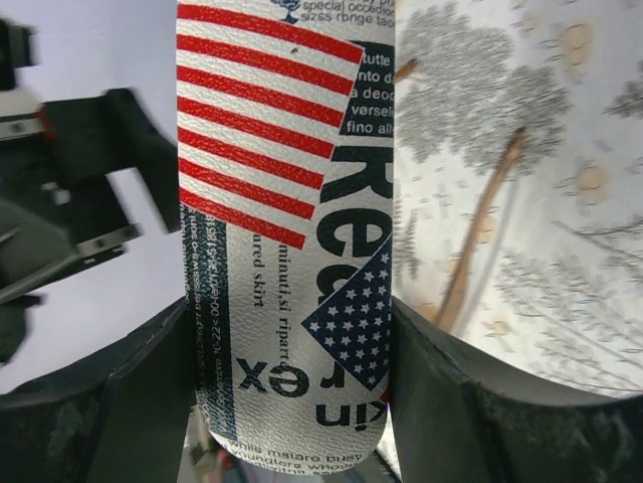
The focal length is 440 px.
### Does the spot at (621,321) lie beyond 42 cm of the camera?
no

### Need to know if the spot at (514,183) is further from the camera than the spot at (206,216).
yes

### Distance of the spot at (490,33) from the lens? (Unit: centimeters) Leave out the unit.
22.7

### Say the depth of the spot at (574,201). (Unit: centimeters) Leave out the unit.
20.1

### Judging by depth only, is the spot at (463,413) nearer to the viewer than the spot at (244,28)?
yes

